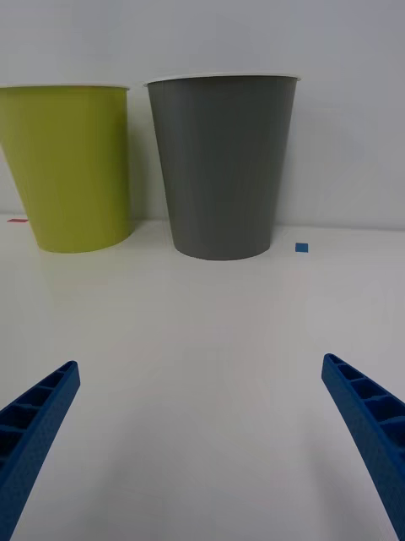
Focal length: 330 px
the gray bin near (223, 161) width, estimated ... 163 millimetres.
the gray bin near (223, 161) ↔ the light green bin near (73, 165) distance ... 208 millimetres.
